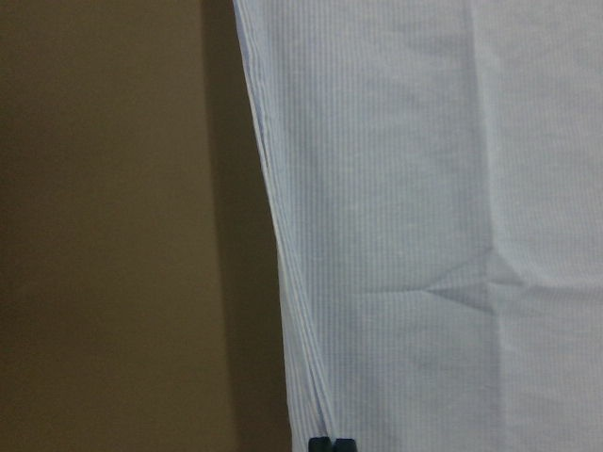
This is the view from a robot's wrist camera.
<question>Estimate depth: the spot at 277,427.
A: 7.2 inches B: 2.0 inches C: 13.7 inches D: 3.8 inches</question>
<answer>A: 7.2 inches</answer>
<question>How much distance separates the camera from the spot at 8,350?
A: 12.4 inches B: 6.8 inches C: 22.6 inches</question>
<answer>B: 6.8 inches</answer>
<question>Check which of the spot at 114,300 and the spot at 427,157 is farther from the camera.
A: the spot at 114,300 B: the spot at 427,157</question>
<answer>B: the spot at 427,157</answer>
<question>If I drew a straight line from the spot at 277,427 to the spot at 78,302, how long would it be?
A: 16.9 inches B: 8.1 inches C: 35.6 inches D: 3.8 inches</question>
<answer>D: 3.8 inches</answer>
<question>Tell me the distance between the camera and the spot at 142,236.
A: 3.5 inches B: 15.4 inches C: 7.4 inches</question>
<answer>C: 7.4 inches</answer>
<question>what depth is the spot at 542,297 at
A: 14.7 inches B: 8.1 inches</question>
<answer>B: 8.1 inches</answer>
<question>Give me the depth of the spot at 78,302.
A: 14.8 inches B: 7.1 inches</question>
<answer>B: 7.1 inches</answer>
